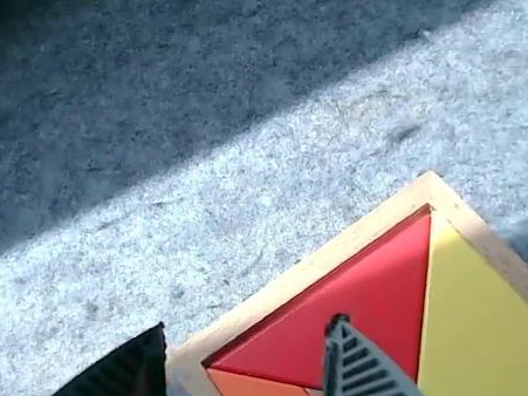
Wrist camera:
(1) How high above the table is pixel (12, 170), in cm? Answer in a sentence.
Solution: It's 0.0cm up.
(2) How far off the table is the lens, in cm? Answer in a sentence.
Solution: The camera is at 19.9cm.
